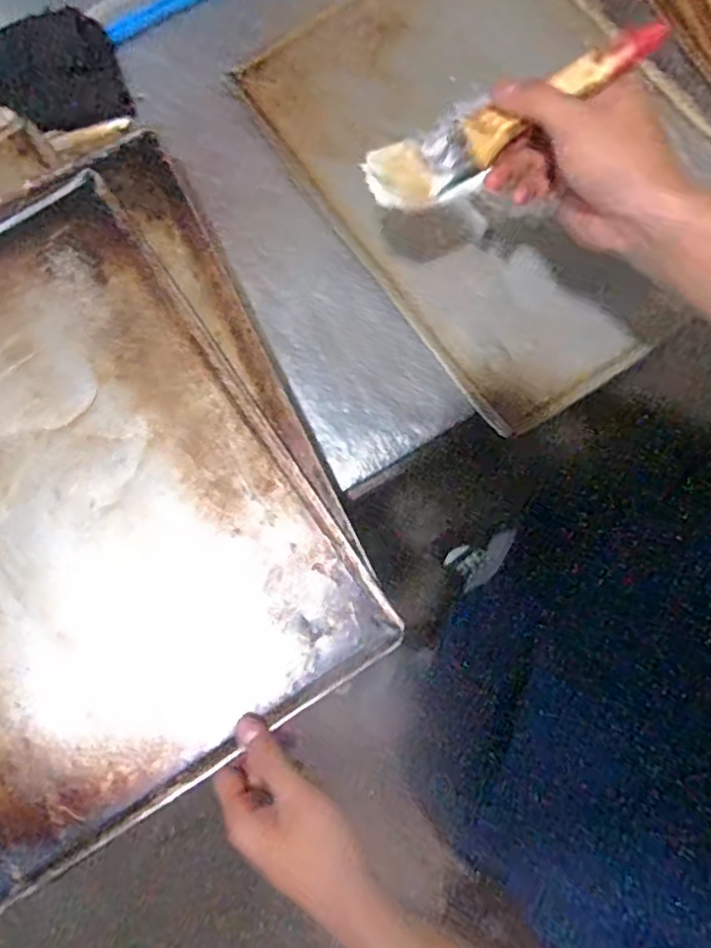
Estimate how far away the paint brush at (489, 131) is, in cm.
39.2
